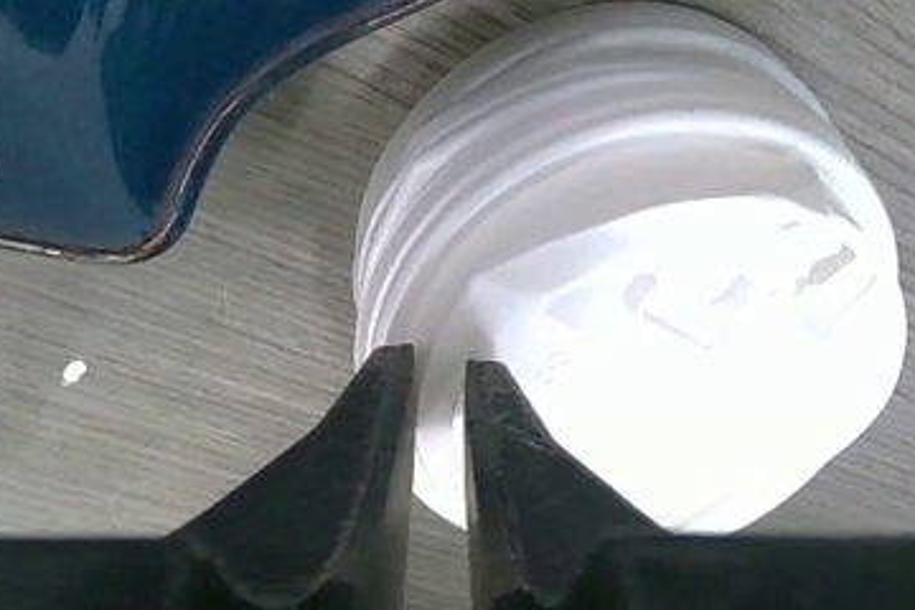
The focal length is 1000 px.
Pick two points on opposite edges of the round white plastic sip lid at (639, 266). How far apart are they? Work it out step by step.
Physical size ≈ 8.3 cm
Opposite edges: (357, 266), (895, 266)
Apparent size = 895 - 357 = 538 px
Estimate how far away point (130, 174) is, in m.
0.13
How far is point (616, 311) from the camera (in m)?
0.14
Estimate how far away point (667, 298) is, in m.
0.14
